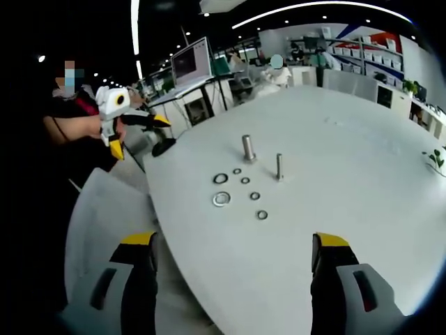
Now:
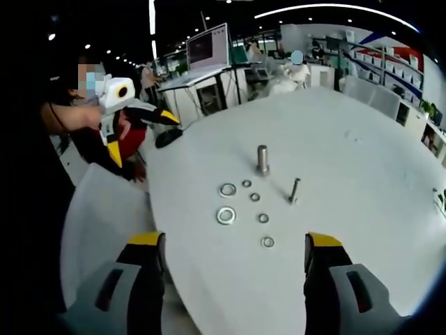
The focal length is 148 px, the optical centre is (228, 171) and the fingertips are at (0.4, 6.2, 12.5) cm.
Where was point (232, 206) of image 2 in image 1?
[226, 191]
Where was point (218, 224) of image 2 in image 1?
[214, 207]
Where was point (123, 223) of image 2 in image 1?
[127, 221]
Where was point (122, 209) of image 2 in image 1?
[126, 208]
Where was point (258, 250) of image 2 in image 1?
[253, 224]
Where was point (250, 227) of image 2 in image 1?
[243, 205]
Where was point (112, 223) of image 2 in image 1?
[116, 222]
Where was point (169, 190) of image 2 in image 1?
[168, 189]
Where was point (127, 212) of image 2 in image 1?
[131, 211]
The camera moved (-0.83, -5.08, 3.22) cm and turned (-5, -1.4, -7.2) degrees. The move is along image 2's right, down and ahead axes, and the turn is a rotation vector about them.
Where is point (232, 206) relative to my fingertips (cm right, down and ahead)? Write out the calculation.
Same point in image 1: (226, 191)
Lens distortion: small
Without the rotation = (226, 191) rotated by (5, 1.4, 7.2) degrees = (228, 178)
Disparity in y = 178 - 206 = -28 px
Pixels from centre = 178 - 171 = 7 px
Depth = (focal length * move down - pixels from centre * move ahead) / disparity = (148 * (-5.08) - 7 * 3.22) / (-28) = (-751.84 - 22.54) / (-28) = -774.38 / (-28) = 27.7 cm
Right of the camera ~ 0.8 cm
Down from the camera ~ 6.7 cm
From the fingertips = (right, down, depth) - fingertips = (0.8, 6.7, 27.7) - (0.4, 6.2, 12.5) = (0.4, 0.5, 15.2) cm
Between the fingers? no
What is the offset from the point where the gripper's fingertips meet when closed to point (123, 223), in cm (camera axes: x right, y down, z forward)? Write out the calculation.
Same point in image 1: (127, 221)
Lens distortion: too large to triangulate
Depth ~ 23.3 cm
Right of the camera ~ -21.3 cm
Down from the camera ~ 10.6 cm
From the fingertips = (right, down, depth) - fingertips = (-21.3, 10.6, 23.3) - (0.4, 6.2, 12.5) = (-21.7, 4.4, 10.8) cm
Between the fingers? no
